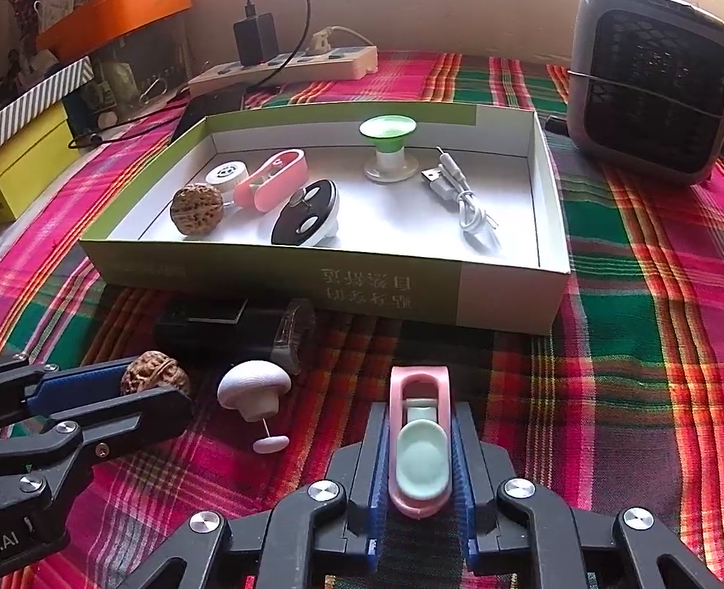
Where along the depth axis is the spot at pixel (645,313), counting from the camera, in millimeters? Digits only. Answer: 139
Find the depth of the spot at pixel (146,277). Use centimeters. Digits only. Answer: 18.2
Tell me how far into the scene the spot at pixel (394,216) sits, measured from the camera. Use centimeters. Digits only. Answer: 20.1
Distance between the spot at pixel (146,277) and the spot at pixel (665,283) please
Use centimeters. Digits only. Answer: 26.1
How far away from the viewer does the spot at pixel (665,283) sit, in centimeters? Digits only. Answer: 14.8
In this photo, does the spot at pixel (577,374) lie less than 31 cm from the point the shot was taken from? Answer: Yes.
